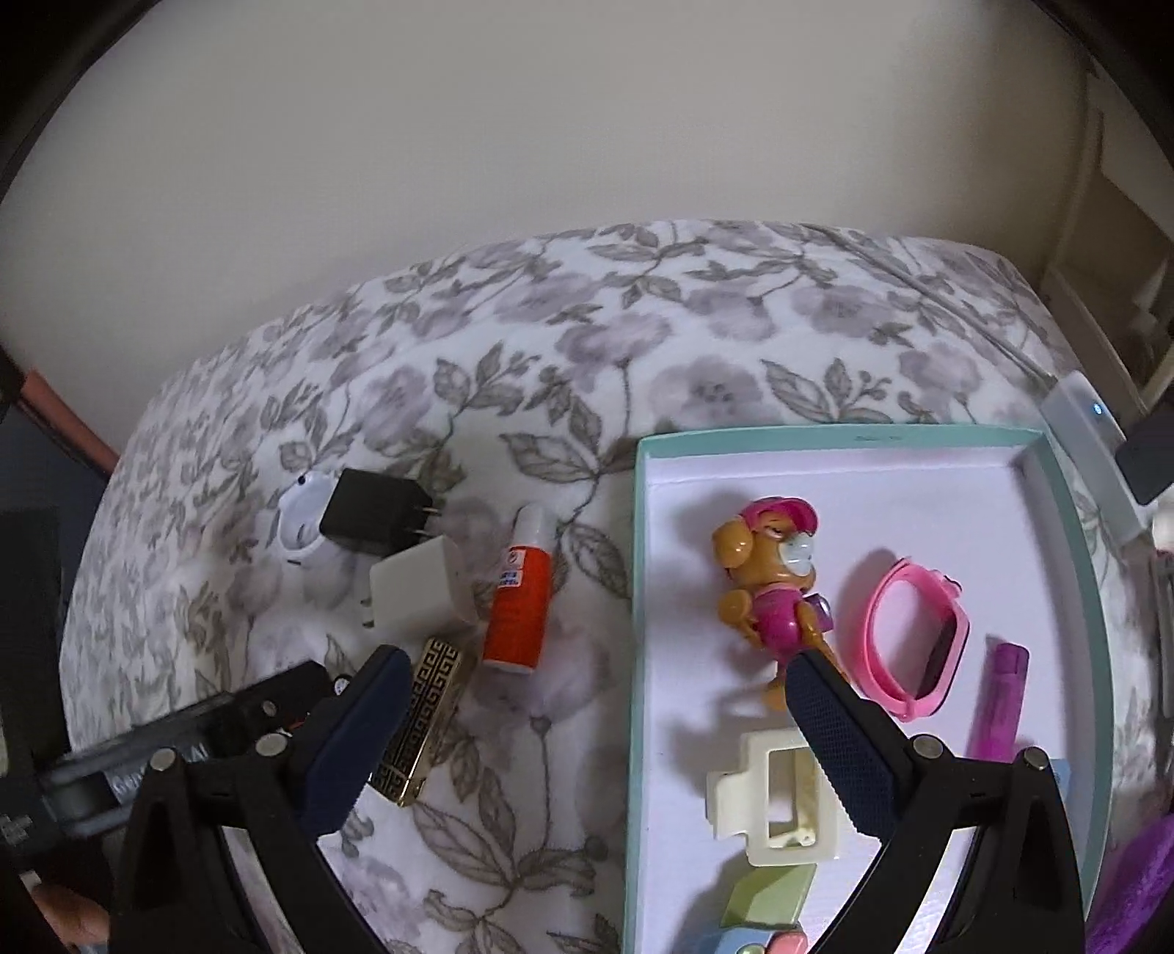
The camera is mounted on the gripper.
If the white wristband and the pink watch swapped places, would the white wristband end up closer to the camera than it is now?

Yes

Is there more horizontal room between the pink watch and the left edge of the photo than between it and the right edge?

Yes

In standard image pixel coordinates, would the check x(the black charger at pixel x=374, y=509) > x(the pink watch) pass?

No

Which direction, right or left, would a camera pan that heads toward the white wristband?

Left

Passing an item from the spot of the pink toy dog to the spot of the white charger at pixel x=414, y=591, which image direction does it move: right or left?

Left

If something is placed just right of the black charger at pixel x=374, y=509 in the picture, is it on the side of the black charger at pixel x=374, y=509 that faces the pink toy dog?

Yes

